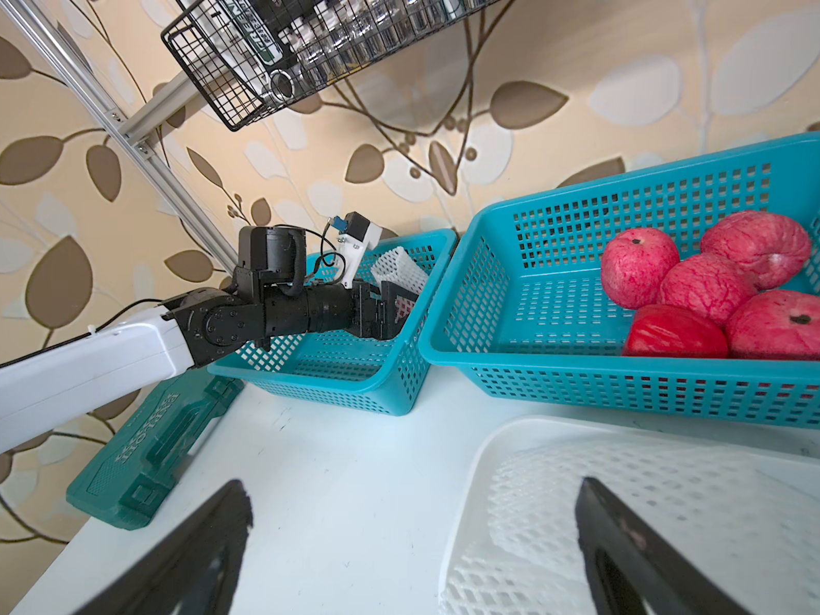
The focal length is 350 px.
**how far is the white tray at <492, 444> off the gripper centerline, left or right?**
Right by 7.1 cm.

**fingertips—the bare apples at <703, 289> distance?**
About 33.1 cm.

**depth of the white tray at <492, 444>**
About 28.7 cm.

